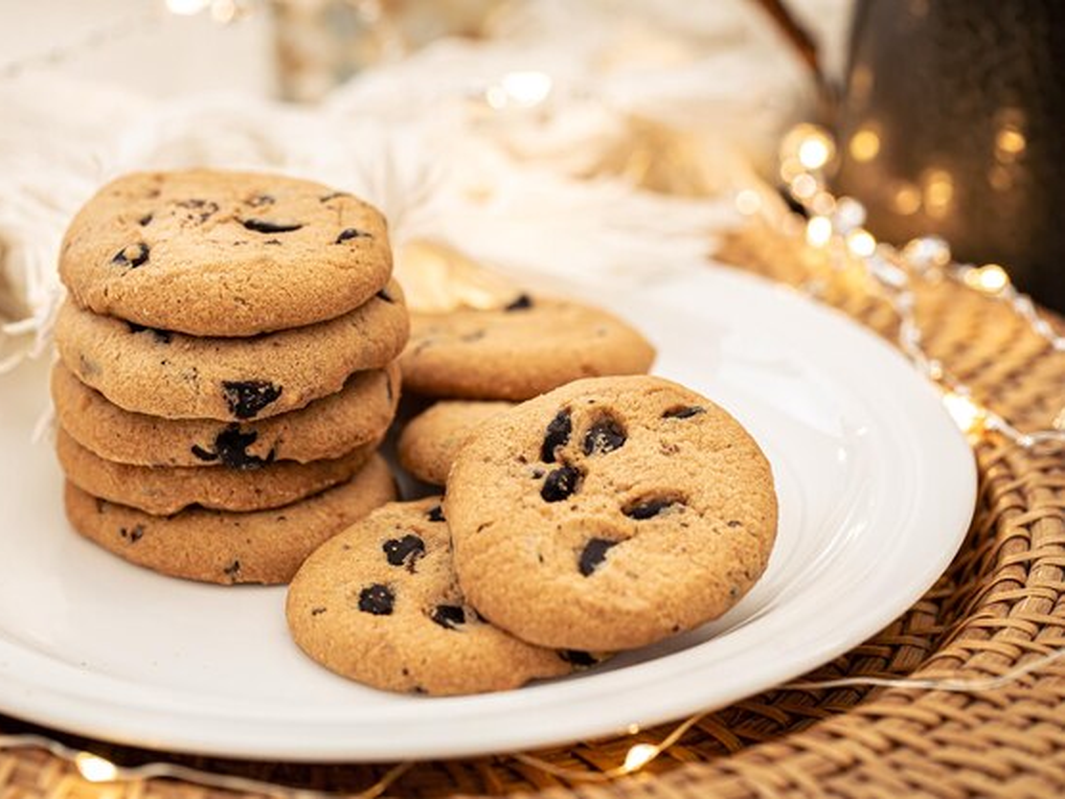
The chocolate chip seen at (234, 449) and the round cookie seen at (226, 361) sit about 1.9 centimeters from each other.
The overall length of the chocolate chip seen at (234, 449) works out to 1.5 centimeters.
The object referred to as the round cookie seen at (226, 361) is roughly 5.8 centimeters long.
